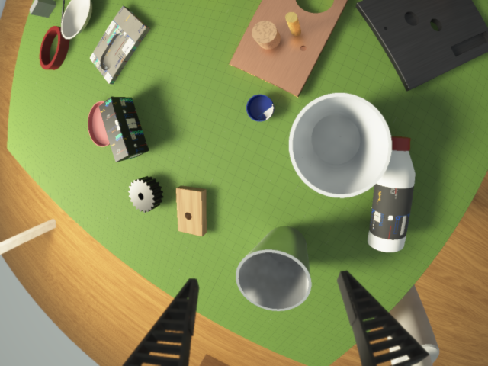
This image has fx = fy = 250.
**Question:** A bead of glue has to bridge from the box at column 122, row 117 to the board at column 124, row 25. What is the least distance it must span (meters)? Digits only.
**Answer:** 0.04

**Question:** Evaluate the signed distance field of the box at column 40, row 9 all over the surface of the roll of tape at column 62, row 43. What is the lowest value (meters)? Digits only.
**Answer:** 0.07

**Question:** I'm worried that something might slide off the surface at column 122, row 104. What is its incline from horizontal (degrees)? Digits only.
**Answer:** 90

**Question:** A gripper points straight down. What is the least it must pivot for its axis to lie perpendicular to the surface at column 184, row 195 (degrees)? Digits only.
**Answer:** 0

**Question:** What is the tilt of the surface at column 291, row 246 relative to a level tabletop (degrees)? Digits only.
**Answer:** 82

